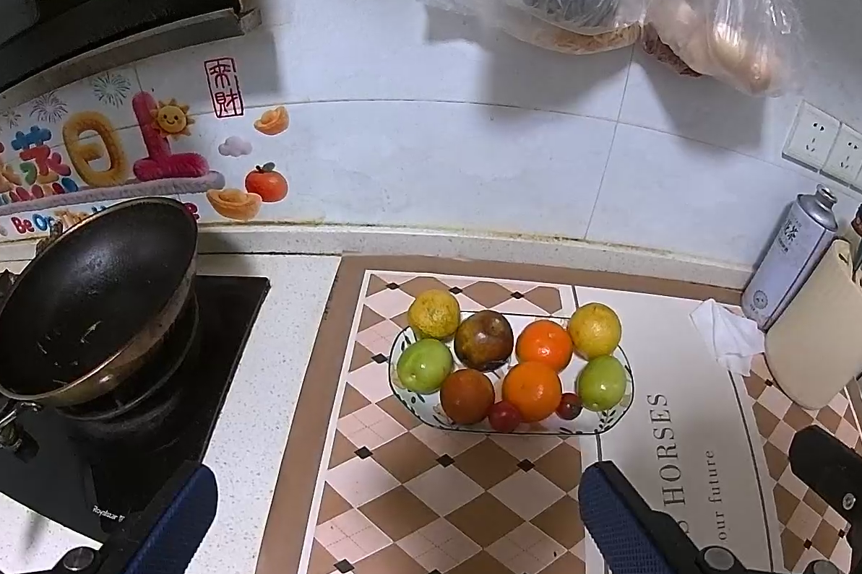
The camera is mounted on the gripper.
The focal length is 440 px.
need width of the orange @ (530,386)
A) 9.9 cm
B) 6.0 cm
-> B
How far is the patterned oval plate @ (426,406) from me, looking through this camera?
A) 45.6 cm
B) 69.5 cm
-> A
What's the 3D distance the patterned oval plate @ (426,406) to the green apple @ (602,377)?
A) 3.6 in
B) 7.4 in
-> B
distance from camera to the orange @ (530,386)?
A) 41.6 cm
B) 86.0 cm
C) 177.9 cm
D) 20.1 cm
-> A
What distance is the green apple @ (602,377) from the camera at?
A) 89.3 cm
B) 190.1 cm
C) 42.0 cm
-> C
